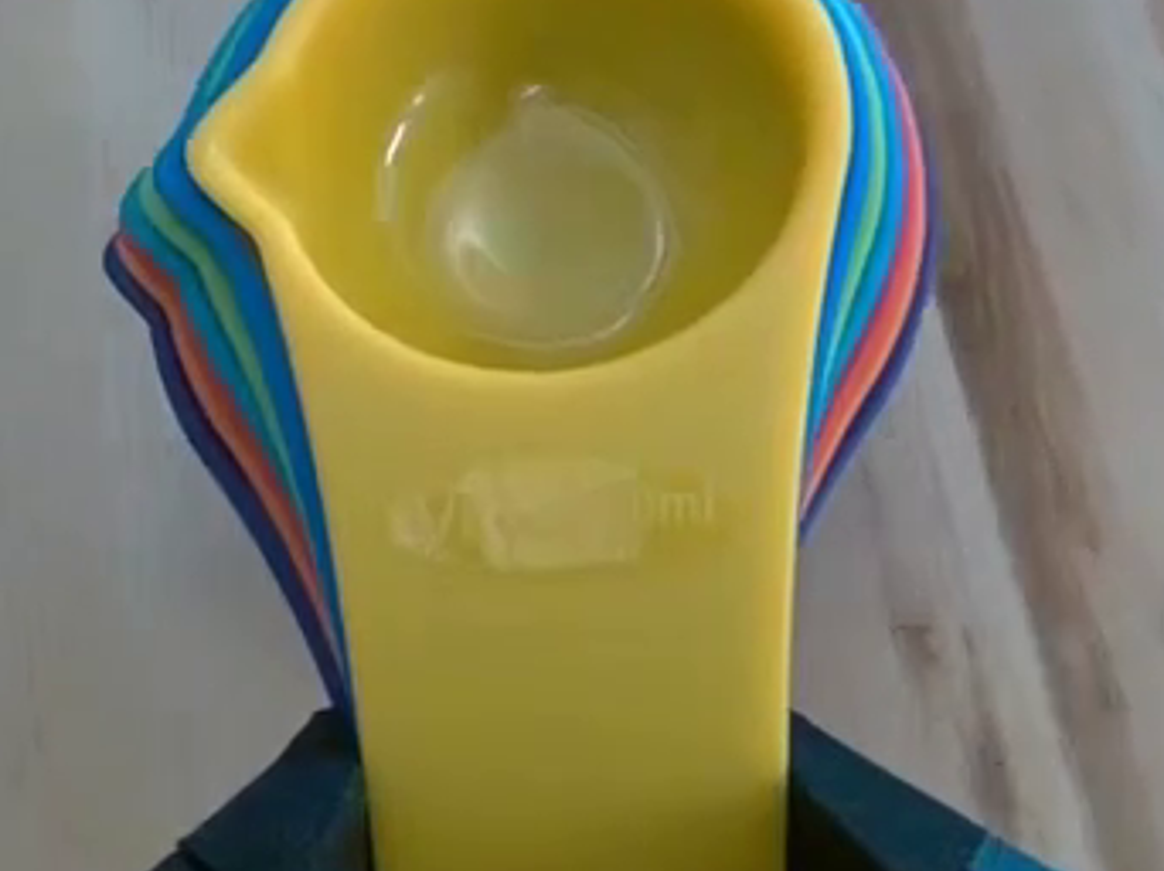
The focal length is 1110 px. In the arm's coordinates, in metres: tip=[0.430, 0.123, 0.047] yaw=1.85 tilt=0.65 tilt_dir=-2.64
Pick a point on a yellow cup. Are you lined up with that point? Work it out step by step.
Yellow cup: at (519, 151)
Going straight down, the gripper lands at: (550, 753)
Offset right in the image ≈ -0.001 m
Offset up in the image ≈ 0.058 m
Image right, in the arm's axes = (cos(yaw), sin(yaw)) = (cos(1.85), sin(1.85)) = (-0.276, 0.961)
Image up, in the arm's axes = (-sin(yaw), cos(yaw)) = (-0.961, -0.276)
Move = offset right × image right + offset up × image up = -0.001 × (-0.276, 0.961) + 0.058 × (-0.961, -0.276) = (-0.055, -0.017) m
Goal = tip + move = (0.430, 0.123) + (-0.055, -0.017) = (0.375, 0.106) m
Distance to move = √((-0.055)² + (-0.017)²) = 0.058 m
Lined up (within 0.02 m)? 0.058 ≥ 0.02, so no
